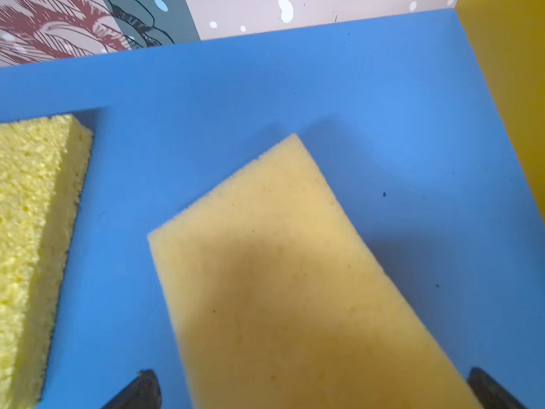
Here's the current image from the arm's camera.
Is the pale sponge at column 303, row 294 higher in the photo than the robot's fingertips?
Yes
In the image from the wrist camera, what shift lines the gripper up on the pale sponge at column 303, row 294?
Left 0.1 inches, up 0.7 inches
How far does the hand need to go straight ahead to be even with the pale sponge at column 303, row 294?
~0.7 inches
